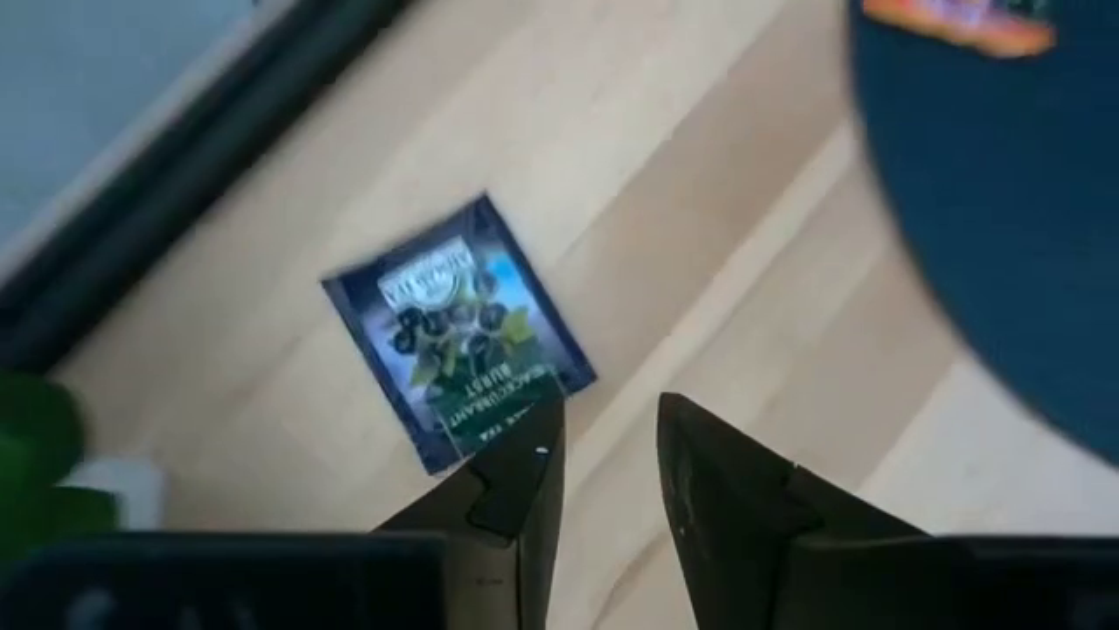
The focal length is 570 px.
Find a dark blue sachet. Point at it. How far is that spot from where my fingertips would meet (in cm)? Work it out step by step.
Where the fingertips would meet: pixel (617, 419), depth ≈ 11.0 cm
Dark blue sachet: pixel (458, 329), depth ≈ 19.6 cm
Forward = object depth − fingertip depth = 19.6 − 11.0 = 8.6 cm
Right of the fingertips ≈ -4.7 cm
Down from the fingertips ≈ -1.6 cm
Distance = √(forward² + right² + down²) = √(8.6² + (-4.7)² + (-1.6)²) = 9.9 cm
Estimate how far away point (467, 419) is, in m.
0.195
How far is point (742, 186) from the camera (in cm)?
21.4
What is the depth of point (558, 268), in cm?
20.4
